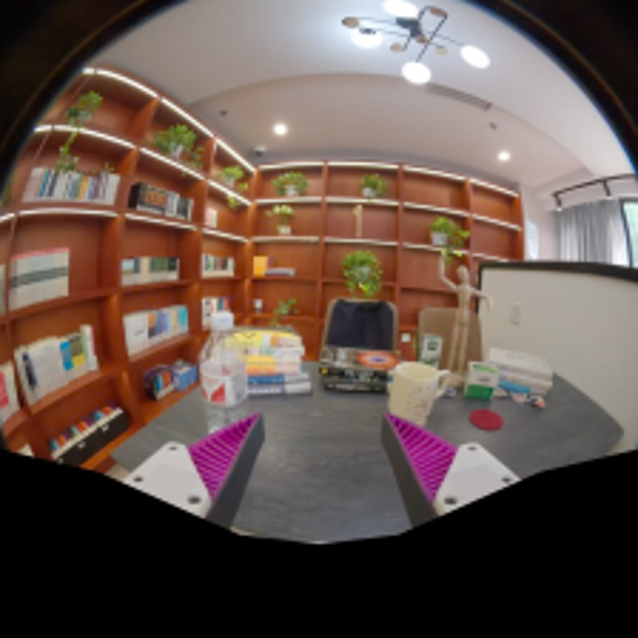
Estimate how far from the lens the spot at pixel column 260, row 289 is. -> 285 cm
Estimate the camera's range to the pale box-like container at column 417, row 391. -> 40 cm
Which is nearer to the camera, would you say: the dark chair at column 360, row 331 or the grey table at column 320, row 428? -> the grey table
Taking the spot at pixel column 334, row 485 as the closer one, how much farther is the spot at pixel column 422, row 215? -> 210 cm
